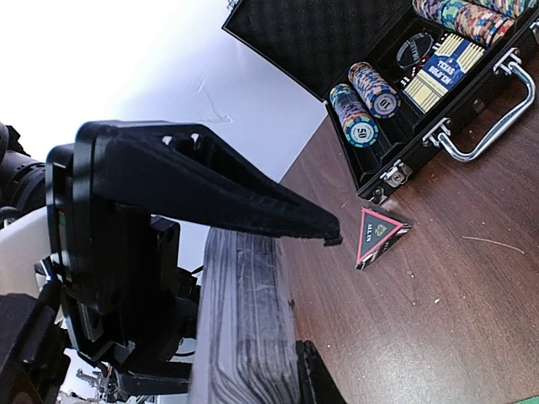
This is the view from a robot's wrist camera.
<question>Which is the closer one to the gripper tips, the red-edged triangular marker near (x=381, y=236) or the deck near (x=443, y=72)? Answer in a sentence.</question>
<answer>It's the red-edged triangular marker.</answer>
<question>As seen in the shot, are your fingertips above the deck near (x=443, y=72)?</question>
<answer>No.</answer>
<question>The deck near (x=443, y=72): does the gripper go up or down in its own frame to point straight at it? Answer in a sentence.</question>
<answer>To aim directly at the deck near (x=443, y=72), the end effector must shift, in its own frame, up.</answer>
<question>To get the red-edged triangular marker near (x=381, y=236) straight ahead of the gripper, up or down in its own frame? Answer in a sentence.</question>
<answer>To aim directly at the red-edged triangular marker near (x=381, y=236), the end effector must shift, in its own frame, down.</answer>
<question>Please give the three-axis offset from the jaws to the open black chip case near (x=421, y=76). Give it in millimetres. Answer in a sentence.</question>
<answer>Travel 157 mm to the right, 106 mm up and 226 mm forward.</answer>
